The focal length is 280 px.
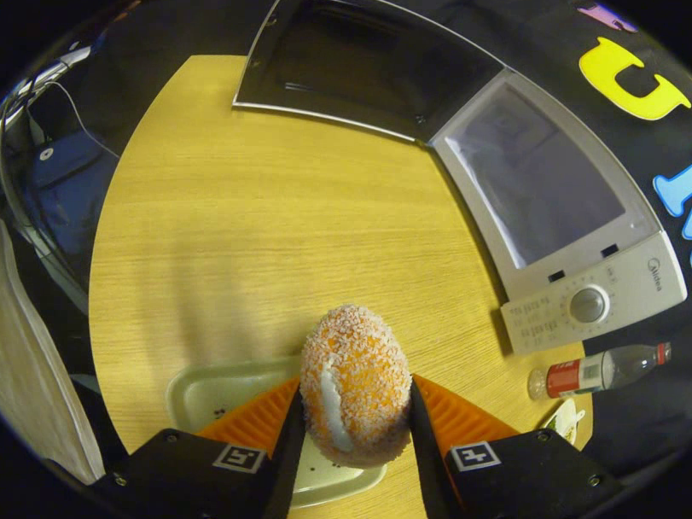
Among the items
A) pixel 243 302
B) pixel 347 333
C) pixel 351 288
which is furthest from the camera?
pixel 351 288

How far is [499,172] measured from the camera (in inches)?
14.41

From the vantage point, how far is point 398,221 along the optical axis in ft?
1.07

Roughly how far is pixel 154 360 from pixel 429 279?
0.947 ft

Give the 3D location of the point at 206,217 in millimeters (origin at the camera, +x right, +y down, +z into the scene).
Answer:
(-129, -45, 227)

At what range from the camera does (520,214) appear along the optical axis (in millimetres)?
336

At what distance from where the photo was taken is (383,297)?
26.6 centimetres

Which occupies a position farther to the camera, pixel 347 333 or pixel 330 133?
pixel 330 133

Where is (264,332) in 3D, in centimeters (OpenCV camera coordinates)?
(-6.6, 6.5, 20.4)

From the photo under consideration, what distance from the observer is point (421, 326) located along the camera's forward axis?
26.9 centimetres

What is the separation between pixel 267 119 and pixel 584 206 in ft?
1.41

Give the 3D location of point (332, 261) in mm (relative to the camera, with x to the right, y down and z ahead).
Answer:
(-13, 2, 260)

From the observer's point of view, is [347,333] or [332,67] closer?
[347,333]

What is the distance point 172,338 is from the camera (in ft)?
0.56

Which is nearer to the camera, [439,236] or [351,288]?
[351,288]

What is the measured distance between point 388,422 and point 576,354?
59.2 cm

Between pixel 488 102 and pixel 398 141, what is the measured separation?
0.18 m

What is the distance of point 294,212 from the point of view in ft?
0.88

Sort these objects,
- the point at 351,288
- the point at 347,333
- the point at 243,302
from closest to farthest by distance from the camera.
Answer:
the point at 347,333, the point at 243,302, the point at 351,288

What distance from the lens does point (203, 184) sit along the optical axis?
240 millimetres

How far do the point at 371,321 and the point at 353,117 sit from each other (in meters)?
0.37

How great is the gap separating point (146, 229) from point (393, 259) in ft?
0.83

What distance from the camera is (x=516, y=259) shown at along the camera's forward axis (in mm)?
325
